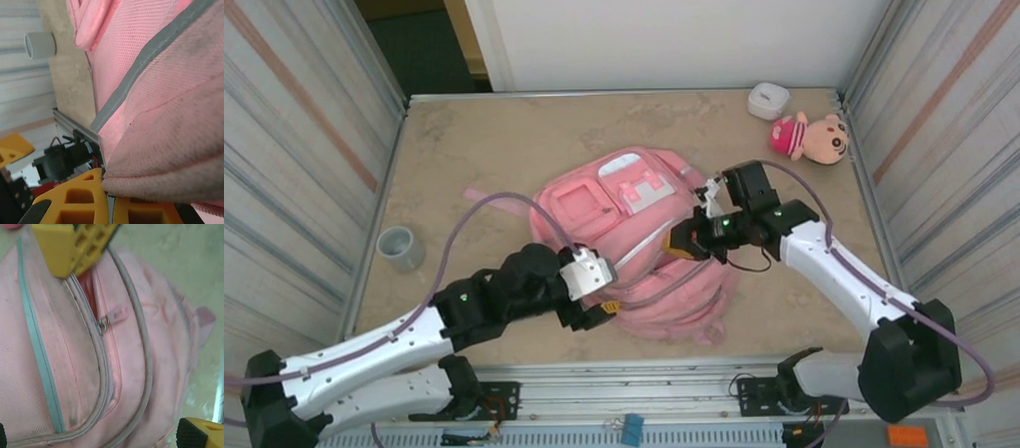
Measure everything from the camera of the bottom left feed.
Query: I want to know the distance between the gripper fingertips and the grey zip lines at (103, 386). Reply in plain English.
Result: The straight-line distance between the gripper tips and the grey zip lines at (103, 386) is 5.5 cm.
